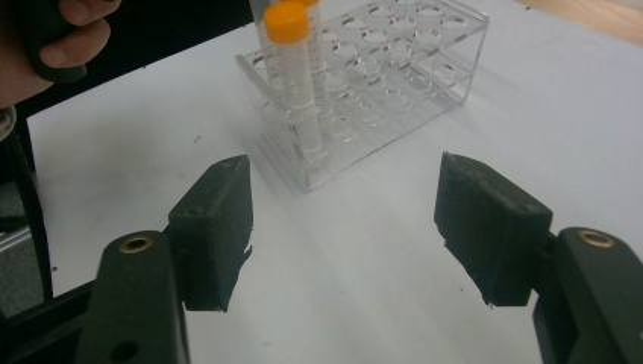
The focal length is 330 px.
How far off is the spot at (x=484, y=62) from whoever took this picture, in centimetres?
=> approximately 30.1 centimetres
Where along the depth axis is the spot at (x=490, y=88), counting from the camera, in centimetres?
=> approximately 28.0 centimetres
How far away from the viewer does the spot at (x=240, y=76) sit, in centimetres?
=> approximately 33.4 centimetres
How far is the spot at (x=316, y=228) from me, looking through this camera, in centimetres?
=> approximately 21.9 centimetres
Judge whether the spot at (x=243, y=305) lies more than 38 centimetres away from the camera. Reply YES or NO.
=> NO
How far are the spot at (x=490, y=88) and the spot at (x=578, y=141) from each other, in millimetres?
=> approximately 79 millimetres
